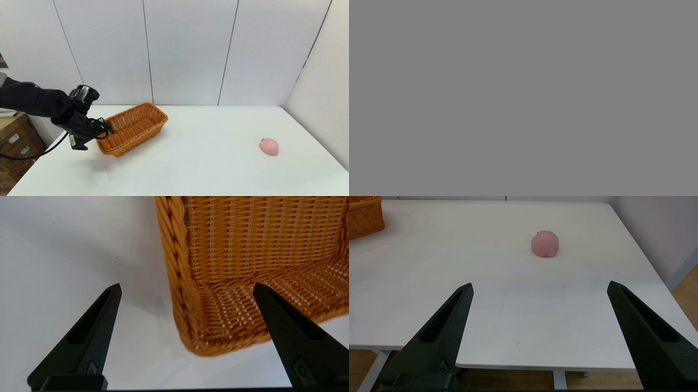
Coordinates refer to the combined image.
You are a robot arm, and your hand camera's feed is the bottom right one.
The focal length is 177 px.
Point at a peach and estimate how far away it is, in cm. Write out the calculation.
Location: (545, 243)
Edge pixels: (531, 241), (558, 246)
Apparent size = √((558 - 531)² + (246 - 241)²) = 27 px
True size ≈ 6.4 cm
Depth = focal length × true size / apparent size = 177 × 6.4 / 27 = 42.0 cm
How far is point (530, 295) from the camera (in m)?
0.33
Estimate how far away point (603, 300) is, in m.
0.32
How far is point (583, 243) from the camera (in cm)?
45.3
